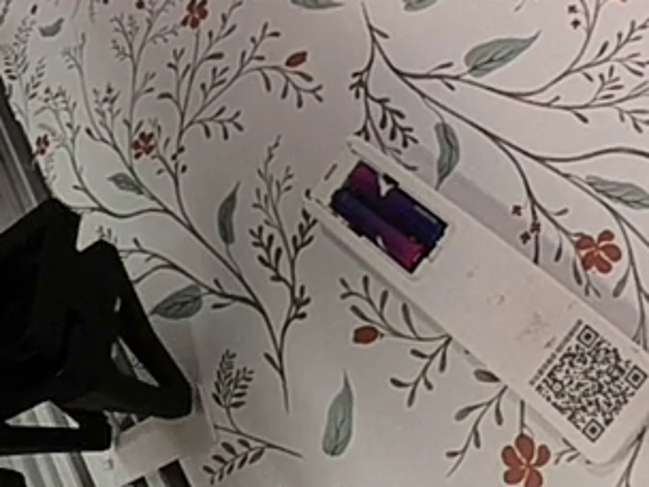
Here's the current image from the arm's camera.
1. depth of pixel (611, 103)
Approximately 24.7 cm
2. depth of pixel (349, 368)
Approximately 27.4 cm
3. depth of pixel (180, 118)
Approximately 35.9 cm
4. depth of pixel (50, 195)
Approximately 40.2 cm
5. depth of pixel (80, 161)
Approximately 39.4 cm
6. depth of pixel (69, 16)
Approximately 44.2 cm
